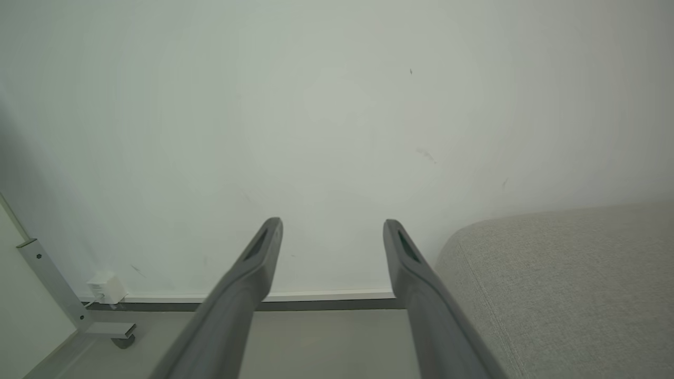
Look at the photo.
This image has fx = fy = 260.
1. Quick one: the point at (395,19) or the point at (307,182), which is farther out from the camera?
The point at (307,182).
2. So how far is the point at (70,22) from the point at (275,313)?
Approximately 882 mm.
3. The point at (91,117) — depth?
Approximately 614 mm.
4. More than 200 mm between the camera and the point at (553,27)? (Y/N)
Y.
